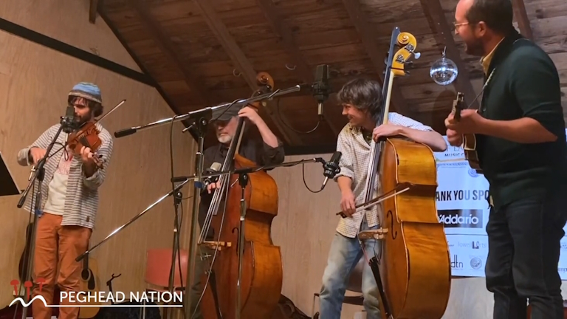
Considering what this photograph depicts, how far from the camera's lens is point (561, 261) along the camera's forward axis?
3.54 metres

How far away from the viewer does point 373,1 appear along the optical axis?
13.2ft

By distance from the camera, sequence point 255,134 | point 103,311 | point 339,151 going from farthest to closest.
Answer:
point 103,311 > point 255,134 > point 339,151

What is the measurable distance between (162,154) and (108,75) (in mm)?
898

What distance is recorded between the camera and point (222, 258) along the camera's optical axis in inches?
118

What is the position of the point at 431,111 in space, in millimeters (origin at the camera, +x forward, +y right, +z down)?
(4441, 1124, -367)

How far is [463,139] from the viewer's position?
2.04m

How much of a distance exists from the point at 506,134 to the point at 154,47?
3.86 meters

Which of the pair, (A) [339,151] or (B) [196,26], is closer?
(A) [339,151]

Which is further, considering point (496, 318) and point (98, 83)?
point (98, 83)

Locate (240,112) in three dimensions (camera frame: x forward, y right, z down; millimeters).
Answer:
(3111, -230, -249)

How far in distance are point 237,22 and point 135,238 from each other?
2.08 m

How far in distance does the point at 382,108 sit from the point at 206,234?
115 centimetres

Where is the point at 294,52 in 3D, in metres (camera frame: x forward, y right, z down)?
(4.45, 0.08, -0.81)

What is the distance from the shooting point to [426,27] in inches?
157

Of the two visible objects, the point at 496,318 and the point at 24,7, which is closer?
the point at 496,318

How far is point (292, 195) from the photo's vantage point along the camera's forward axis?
5.14 meters

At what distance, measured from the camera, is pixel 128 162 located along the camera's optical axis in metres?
5.12

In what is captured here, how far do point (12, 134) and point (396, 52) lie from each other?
2.93 metres

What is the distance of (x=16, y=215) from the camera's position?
14.0 feet

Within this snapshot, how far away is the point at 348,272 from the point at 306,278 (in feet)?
7.10

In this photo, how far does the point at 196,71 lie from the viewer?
5.10m

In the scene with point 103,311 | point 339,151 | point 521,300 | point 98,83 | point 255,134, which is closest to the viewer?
point 521,300
